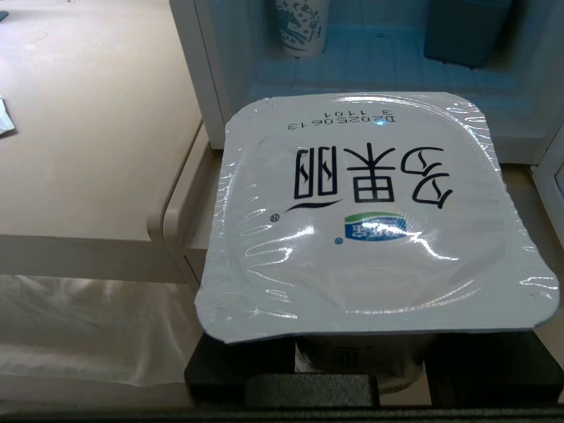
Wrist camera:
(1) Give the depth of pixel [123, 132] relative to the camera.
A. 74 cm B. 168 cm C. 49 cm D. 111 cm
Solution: C.
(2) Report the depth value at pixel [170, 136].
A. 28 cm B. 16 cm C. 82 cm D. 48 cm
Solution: D.
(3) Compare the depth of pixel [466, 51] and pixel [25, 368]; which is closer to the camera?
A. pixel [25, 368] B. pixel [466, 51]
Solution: B.
